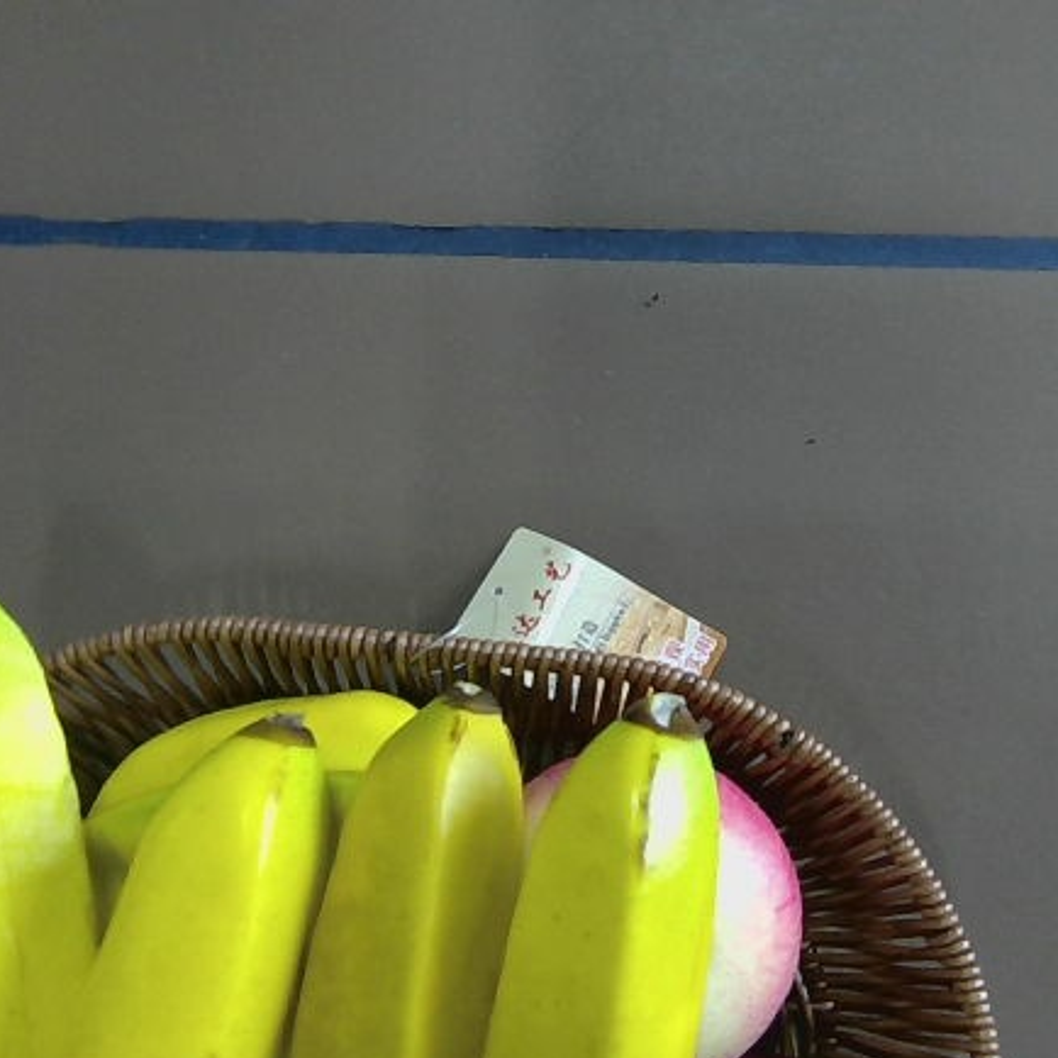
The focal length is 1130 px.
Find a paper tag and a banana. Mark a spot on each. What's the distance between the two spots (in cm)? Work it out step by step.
Paper tag: at (547, 596), depth ~ 33.0 cm
Banana: at (591, 1042), depth ~ 20.9 cm
Difference in the image plane ~ 8.4 cm
Depth difference = 33.0 - 20.9 = 12.1 cm
Straight-line distance = sqrt(difference in the image plane**2 + depth difference**2) = sqrt(8.4**2 + 12.1**2) = 14.7 cm
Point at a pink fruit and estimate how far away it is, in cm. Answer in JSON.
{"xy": [754, 964], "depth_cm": 25.5}
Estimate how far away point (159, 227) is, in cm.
35.7
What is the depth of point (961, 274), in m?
0.342
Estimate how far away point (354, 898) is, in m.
0.236
